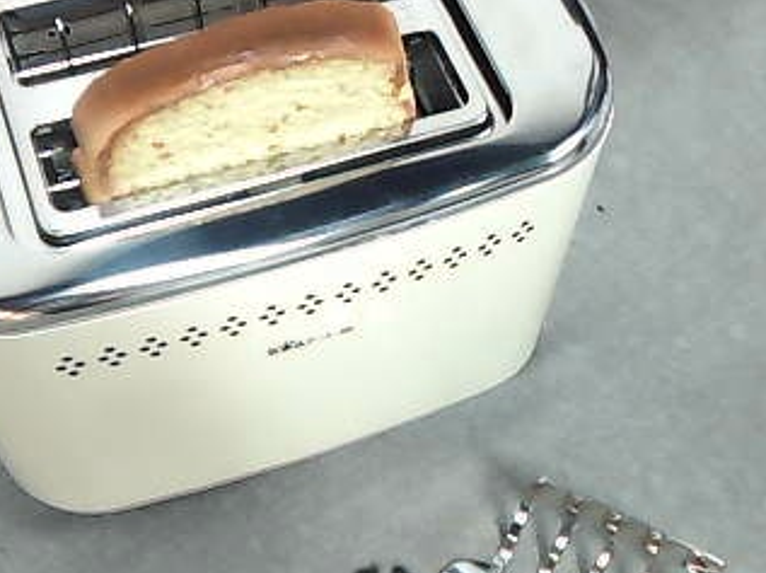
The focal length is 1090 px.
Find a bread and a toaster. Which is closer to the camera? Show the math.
Bread: at (252, 95), depth ≈ 31.8 cm
Toaster: at (160, 344), depth ≈ 35.0 cm
Comparison: 31.8 < 35.0
Closer to the camera: bread
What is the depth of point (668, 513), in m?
0.490
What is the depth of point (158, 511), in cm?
48.1
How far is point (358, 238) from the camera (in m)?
0.341
